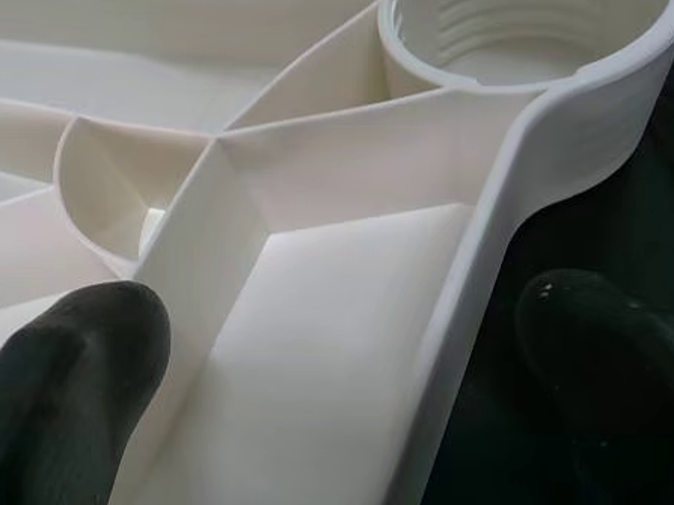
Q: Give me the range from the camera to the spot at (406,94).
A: about 5.2 inches
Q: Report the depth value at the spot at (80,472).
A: about 2.7 inches
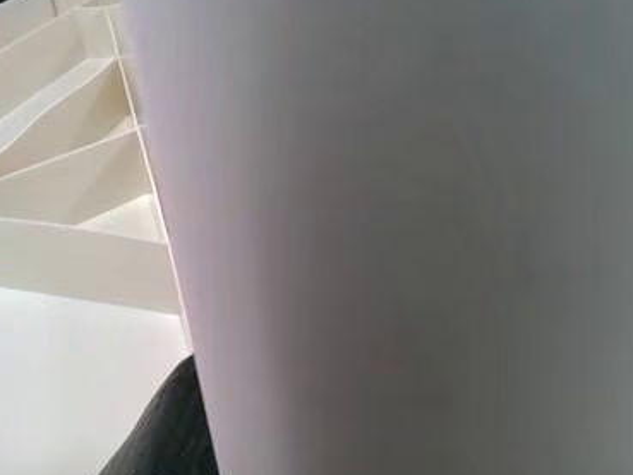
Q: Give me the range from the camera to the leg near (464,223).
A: about 1.9 inches
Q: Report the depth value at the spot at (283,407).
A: about 2.0 inches
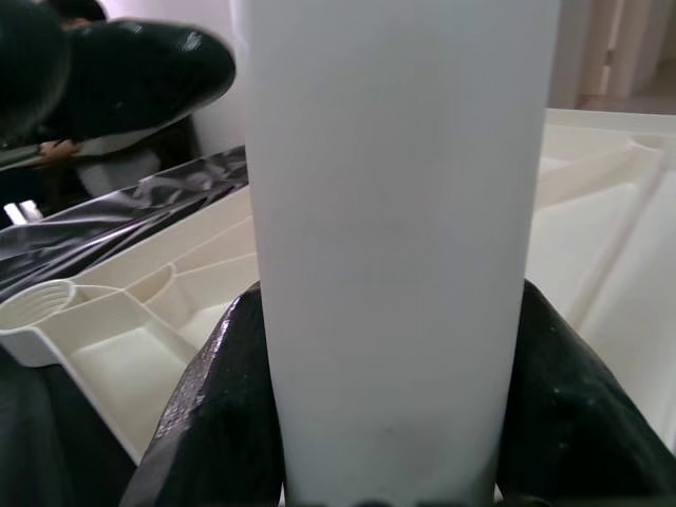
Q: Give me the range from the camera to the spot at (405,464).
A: about 2.3 inches
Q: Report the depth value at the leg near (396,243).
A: about 2.0 inches
